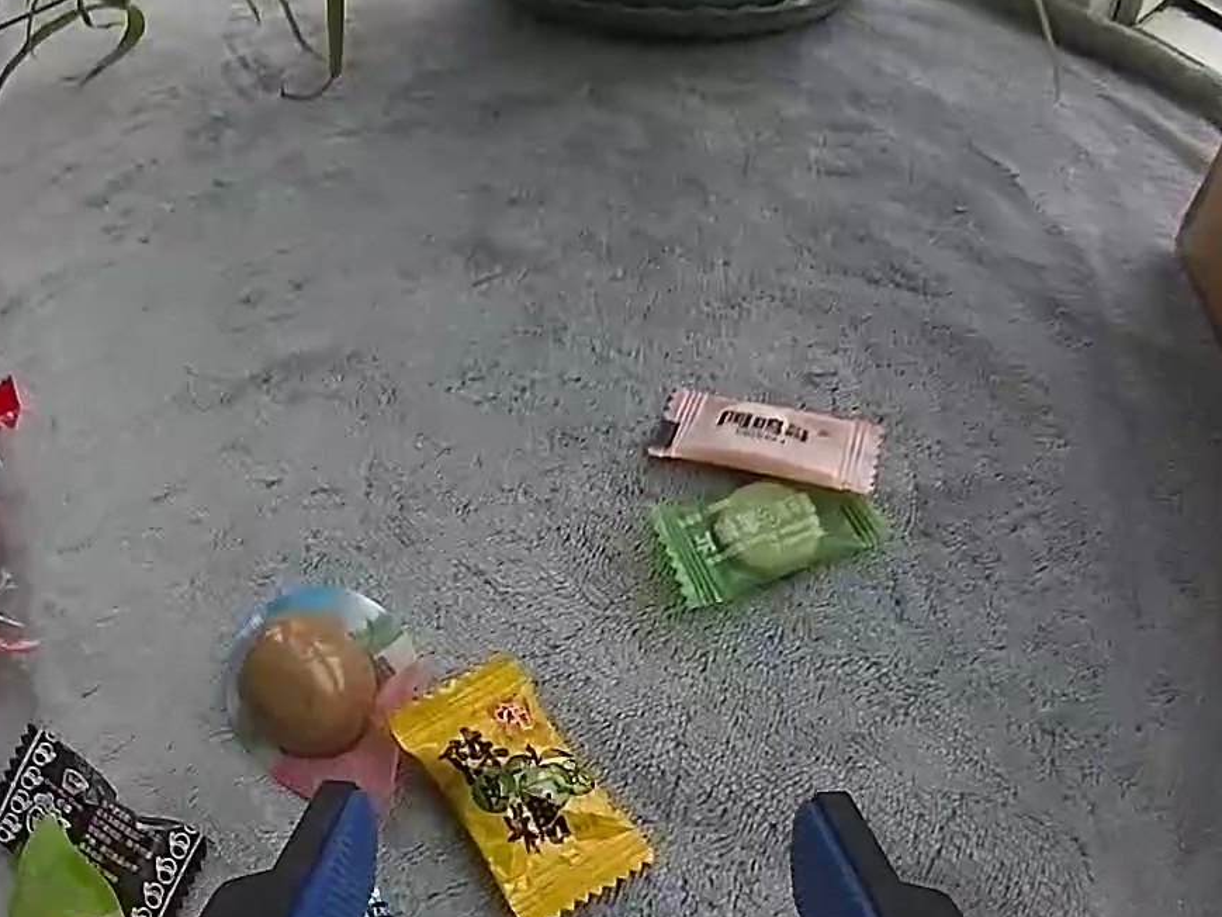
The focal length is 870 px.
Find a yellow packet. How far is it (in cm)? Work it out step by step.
Pixel: (535, 809)
Opposite edges: (449, 682), (591, 895)
Span in pixels = √((591 - 449)² + (895 - 682)²) = 256 px
Actual span ≈ 4.7 cm
Distance = focal length · actual span / span in pixels = 870 · 4.7 / 256 = 16.0 cm
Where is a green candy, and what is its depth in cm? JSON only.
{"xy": [761, 536], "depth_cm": 17.3}
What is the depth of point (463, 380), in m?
0.202
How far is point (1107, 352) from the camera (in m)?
0.193
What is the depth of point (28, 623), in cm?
18.4
